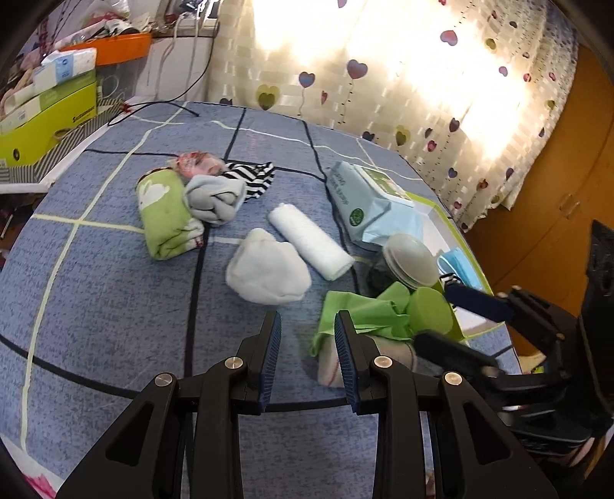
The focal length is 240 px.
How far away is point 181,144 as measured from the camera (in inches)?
12.60

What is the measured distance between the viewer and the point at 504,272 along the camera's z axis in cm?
80.4

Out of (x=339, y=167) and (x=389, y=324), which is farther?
(x=339, y=167)

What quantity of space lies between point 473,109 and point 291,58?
0.733 meters

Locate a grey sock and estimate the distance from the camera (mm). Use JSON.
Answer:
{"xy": [215, 200], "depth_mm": 192}

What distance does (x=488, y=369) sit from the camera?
0.261ft

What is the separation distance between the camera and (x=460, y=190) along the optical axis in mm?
884

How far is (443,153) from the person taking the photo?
2.622 feet

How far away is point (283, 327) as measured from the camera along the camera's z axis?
0.645ft

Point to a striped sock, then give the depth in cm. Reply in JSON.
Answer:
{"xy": [253, 179], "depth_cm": 26.7}

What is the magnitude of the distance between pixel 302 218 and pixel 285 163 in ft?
0.513

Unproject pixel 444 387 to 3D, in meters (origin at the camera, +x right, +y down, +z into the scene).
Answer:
(0.047, 0.044, 0.061)

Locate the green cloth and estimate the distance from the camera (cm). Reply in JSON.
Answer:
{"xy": [365, 311], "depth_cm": 17.7}

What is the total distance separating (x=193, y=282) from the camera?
0.628 ft

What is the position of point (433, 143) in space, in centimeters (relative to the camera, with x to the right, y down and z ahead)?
(49.8, -44.2, 74.1)

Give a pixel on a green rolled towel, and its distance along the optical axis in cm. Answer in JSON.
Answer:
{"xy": [165, 215], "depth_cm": 19.0}

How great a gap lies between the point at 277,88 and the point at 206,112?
0.665 feet

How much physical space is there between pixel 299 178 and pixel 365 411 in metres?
0.332

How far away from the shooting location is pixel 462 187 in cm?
87.0

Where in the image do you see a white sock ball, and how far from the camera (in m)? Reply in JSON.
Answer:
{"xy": [269, 269], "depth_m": 0.174}

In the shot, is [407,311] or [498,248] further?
[498,248]

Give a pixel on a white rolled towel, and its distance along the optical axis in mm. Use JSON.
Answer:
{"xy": [311, 240], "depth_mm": 249}

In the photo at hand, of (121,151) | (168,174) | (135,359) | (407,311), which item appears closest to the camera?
(135,359)
